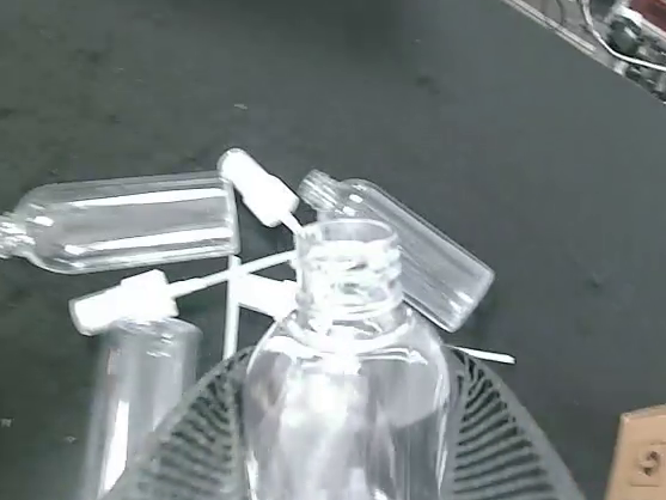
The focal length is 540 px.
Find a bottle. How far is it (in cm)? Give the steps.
Position in the image: (112, 224)
Endpoints: (113, 180), (121, 267)
Size in pixels = √((121 − 113)² + (267 − 180)²) = 87 px
Actual size ≈ 4.7 cm
Depth = focal length × actual size ÷ size in pixels = 540 × 4.7 ÷ 87 = 29.2 cm
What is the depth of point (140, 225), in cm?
27.8
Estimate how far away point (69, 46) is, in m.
0.302
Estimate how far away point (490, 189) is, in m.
0.332
